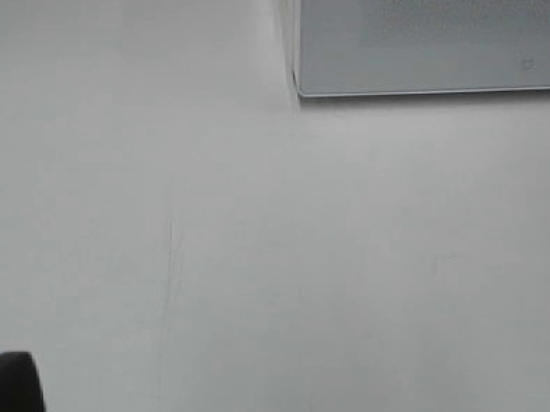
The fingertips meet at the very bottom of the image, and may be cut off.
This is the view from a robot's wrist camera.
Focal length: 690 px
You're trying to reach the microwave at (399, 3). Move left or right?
Hmm, right.

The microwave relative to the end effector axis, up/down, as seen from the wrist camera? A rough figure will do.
About 4 centimetres up.

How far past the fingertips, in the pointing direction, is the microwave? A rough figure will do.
The microwave is 39 centimetres ahead.

